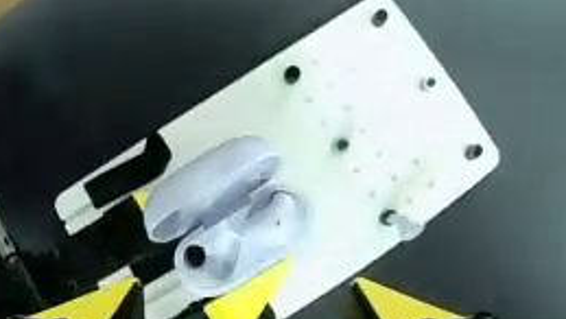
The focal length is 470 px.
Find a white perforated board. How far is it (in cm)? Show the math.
Location: (370, 88)
Endpoints: (267, 61), (392, 248)
Apparent size = √((392 - 267)² + (248 - 61)²) = 225 px
True size ≈ 16.0 cm
Depth = focal length × true size / apparent size = 470 × 16.0 / 225 = 33.4 cm
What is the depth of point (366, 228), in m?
0.309
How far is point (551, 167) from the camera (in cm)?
31.8
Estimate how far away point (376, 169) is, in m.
0.316
